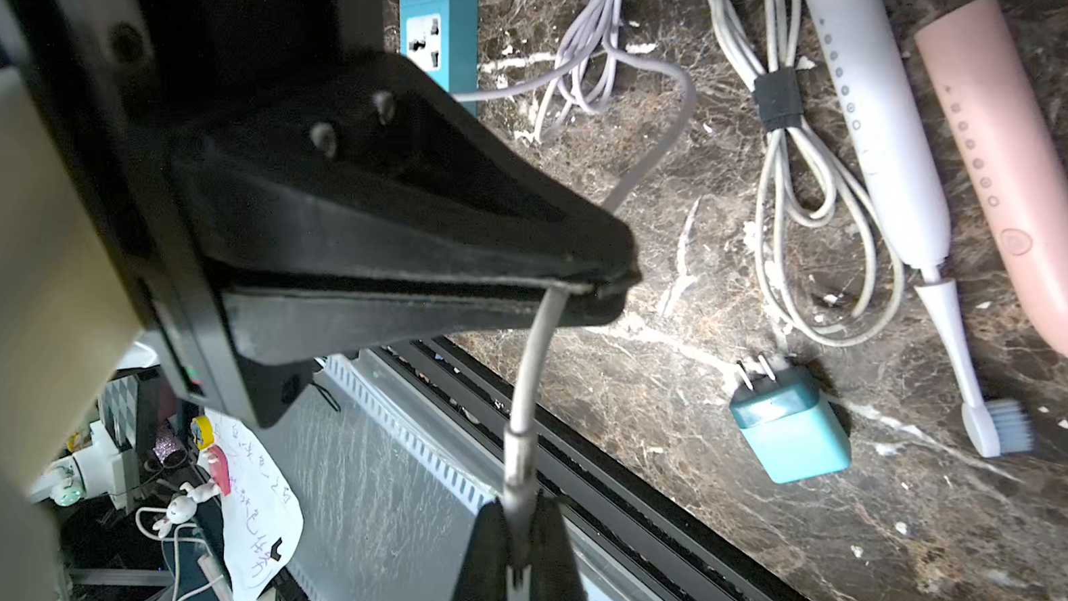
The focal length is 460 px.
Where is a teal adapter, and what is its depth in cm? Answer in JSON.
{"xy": [789, 424], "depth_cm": 23.1}
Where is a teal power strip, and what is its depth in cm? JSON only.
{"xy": [437, 9], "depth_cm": 31.1}
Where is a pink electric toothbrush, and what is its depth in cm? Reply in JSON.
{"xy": [1021, 185], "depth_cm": 17.7}
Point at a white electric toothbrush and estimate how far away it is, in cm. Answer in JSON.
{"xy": [874, 128], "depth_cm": 19.9}
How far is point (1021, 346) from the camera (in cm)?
19.8
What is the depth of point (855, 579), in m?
0.250
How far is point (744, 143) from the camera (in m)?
0.246
